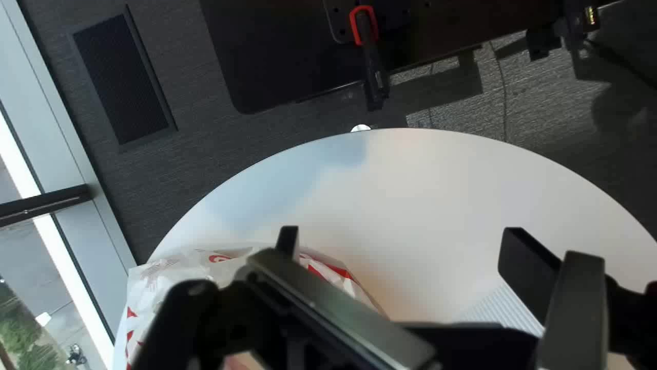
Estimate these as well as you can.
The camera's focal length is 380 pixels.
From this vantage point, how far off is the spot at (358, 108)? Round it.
Approx. 1.3 m
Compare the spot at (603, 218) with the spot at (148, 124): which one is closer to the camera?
The spot at (603, 218)
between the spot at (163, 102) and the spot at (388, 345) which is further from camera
The spot at (163, 102)
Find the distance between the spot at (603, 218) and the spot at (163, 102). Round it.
Approx. 1.3 m
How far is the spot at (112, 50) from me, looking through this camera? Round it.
Approx. 1.3 m
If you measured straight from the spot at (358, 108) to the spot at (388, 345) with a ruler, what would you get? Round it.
Approx. 1.2 m
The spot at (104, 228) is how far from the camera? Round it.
Approx. 1.5 m
